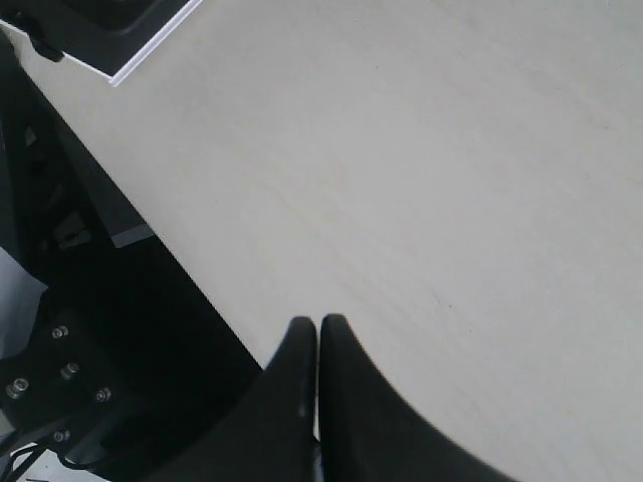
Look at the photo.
Measured point to point, the surface at (146, 363) and the pale table seen at (452, 201) are 244 mm apart.
Measured point to point, the open door seen at (121, 30) and the surface at (491, 28) are 244 mm apart.
Measured point to point, the surface at (482, 238) and the surface at (286, 295) are 134 mm apart.
